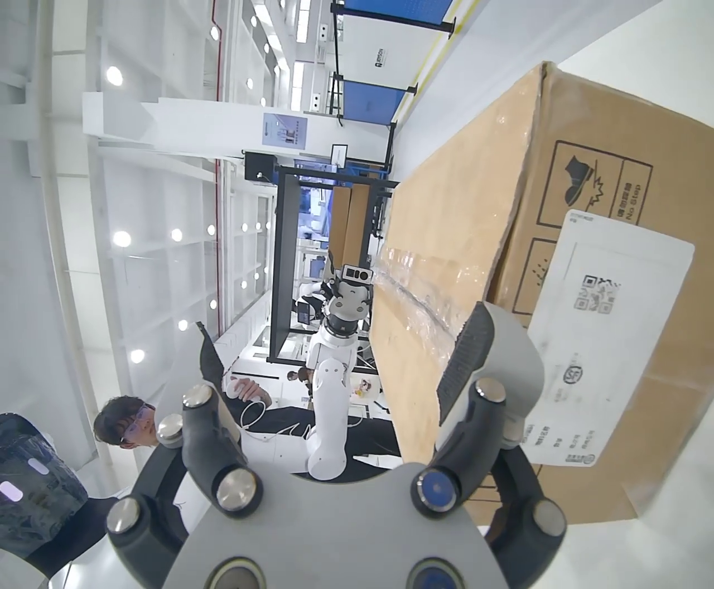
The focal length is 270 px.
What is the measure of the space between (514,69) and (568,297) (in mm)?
1965

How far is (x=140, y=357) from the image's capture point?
3682 mm

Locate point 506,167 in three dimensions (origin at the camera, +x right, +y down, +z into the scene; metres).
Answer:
(0.074, -0.059, 0.127)

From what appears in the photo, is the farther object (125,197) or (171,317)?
(171,317)

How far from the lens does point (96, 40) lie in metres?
2.483

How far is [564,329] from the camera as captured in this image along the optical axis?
0.134m

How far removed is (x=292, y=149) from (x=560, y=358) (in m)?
4.422

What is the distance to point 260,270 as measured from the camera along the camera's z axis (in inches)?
246.46

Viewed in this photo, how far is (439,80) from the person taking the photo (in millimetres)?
2594

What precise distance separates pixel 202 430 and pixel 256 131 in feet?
14.212

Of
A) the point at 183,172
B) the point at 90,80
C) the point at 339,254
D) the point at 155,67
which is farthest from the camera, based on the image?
the point at 183,172

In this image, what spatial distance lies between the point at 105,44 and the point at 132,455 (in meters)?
4.630

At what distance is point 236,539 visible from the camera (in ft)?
0.152

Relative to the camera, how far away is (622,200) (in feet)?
0.381

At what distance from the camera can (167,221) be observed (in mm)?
4100

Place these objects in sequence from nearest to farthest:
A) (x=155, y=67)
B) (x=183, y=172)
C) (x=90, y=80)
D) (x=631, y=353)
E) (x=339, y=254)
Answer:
(x=631, y=353), (x=339, y=254), (x=90, y=80), (x=155, y=67), (x=183, y=172)

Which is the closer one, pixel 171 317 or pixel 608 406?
pixel 608 406

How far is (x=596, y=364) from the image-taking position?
13.8 centimetres

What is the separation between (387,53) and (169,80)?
298.8 cm

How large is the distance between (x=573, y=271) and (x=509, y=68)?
79.65 inches

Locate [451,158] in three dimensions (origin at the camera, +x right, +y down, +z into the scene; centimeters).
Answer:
(7.2, -9.6, 19.7)

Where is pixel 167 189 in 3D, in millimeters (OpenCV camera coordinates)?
(-2860, -1524, 4017)

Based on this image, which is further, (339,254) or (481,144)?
(339,254)
